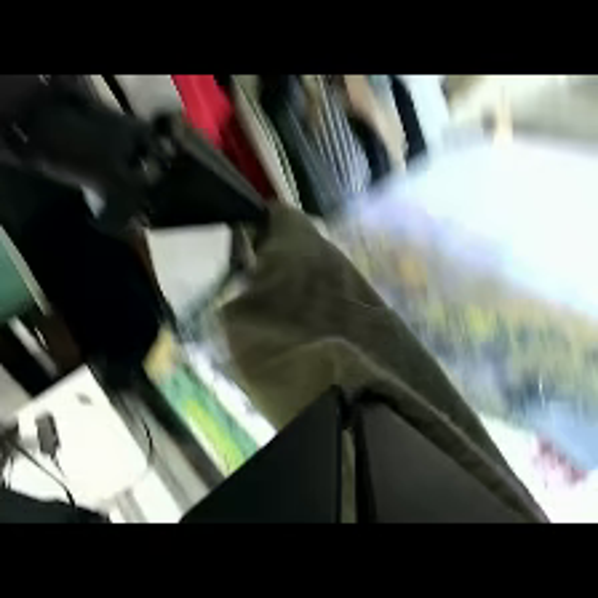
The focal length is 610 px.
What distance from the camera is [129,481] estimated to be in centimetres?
84.0

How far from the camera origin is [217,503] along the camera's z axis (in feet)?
0.337

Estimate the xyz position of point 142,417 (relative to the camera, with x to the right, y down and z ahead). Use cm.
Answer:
(-17.6, 12.9, 92.2)

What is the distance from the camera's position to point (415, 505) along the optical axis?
102mm

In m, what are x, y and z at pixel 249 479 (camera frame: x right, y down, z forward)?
(-0.002, 0.027, 0.111)

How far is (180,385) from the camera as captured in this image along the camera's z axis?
3.116 ft

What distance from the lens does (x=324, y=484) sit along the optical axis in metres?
0.110

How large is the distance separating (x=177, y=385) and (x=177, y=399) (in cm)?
2.8

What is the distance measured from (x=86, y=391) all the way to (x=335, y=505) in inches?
37.43

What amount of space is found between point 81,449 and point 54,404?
13.2 cm

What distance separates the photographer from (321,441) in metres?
0.128

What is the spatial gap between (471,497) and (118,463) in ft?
2.679

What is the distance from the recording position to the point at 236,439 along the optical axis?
0.837 metres

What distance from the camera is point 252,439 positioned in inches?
32.64

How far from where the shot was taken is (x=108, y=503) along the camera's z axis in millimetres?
823

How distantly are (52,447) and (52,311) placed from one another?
0.231 metres

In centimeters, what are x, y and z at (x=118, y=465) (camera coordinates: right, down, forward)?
(-20.0, 18.9, 86.6)

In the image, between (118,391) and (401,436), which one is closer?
(401,436)

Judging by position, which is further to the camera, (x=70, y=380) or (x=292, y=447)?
(x=70, y=380)

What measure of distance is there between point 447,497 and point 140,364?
3.086 feet

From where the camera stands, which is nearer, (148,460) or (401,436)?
(401,436)
